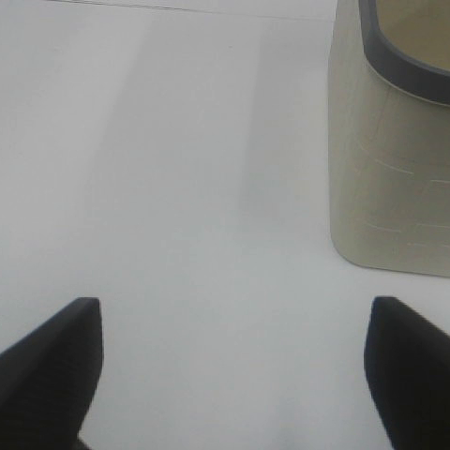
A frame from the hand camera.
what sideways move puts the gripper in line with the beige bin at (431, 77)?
Roughly 109 mm to the right for the beige bin at (431, 77).
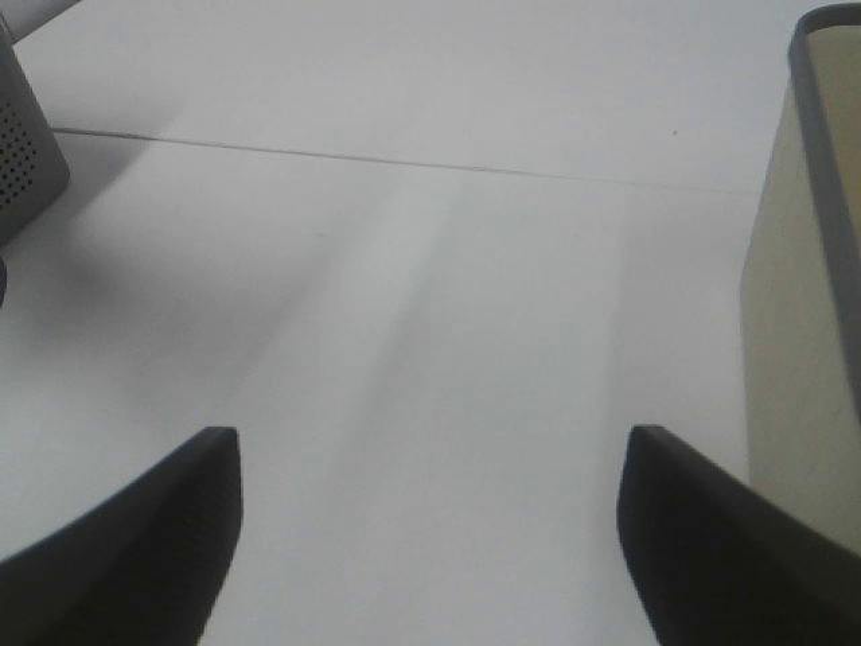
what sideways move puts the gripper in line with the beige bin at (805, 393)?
Roughly 180 mm to the right for the beige bin at (805, 393).
